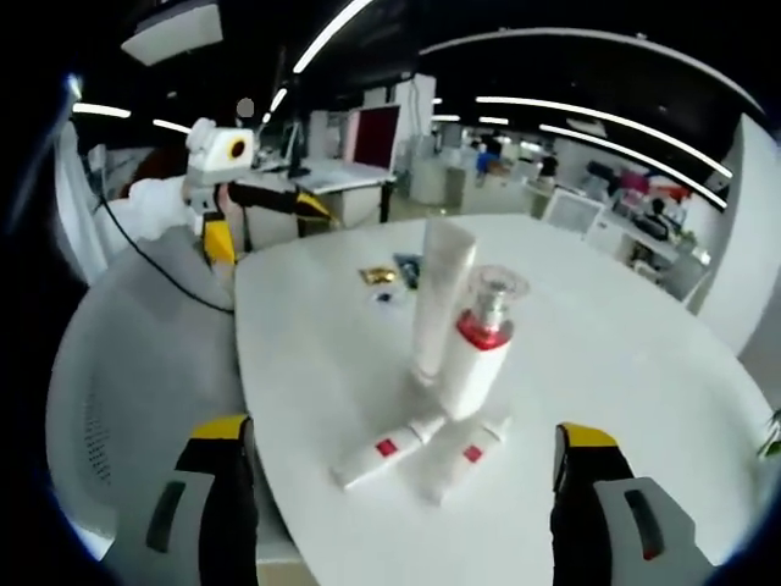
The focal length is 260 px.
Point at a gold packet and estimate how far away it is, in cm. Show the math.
Location: (378, 275)
Opposite edges: (363, 277), (396, 273)
Span in pixels = sqrt((396 - 363)**2 + (277 - 273)**2) = 33 px
True span ~ 6.3 cm
Depth = focal length * true span / span in pixels = 260 * 6.3 / 33 = 49.6 cm
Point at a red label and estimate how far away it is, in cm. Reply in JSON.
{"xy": [386, 446], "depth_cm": 19.8}
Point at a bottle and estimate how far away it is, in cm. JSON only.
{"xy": [481, 335], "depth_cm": 17.9}
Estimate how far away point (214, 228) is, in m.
0.18
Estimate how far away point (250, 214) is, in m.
1.57
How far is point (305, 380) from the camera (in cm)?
28.0
